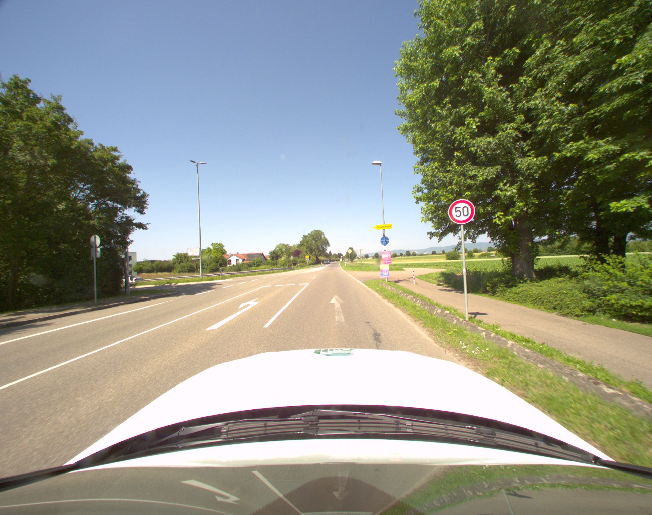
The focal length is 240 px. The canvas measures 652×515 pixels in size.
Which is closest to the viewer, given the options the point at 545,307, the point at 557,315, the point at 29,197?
the point at 557,315

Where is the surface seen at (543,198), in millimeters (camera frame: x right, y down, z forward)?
(8490, -2257, 9720)

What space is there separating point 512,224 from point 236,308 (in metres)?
12.3

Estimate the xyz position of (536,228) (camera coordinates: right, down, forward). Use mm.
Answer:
(8846, -1173, 10474)

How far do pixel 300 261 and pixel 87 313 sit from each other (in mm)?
64648

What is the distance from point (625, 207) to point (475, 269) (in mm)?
18471

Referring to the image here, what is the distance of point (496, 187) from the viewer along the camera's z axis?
362 inches

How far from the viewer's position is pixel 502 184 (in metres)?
8.94

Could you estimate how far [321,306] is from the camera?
781 centimetres

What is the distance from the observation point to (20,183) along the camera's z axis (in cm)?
1021

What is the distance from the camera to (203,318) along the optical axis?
22.8 ft

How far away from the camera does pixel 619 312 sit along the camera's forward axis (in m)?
6.36

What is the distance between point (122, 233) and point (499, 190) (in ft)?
70.4

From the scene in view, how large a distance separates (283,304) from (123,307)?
8.01 meters

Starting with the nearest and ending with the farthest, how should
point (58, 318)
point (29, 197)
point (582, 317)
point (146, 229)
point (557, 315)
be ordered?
1. point (582, 317)
2. point (557, 315)
3. point (58, 318)
4. point (29, 197)
5. point (146, 229)

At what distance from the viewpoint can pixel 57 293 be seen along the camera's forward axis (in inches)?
503

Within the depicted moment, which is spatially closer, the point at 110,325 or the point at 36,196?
the point at 110,325

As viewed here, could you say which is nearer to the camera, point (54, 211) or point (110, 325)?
point (110, 325)

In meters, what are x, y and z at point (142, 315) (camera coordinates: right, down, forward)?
(-6.54, 2.03, 8.48)

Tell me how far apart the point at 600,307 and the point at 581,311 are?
1.68 feet

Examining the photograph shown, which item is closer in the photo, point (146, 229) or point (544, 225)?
point (544, 225)

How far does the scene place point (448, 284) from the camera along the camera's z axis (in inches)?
661

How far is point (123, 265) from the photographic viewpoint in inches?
655
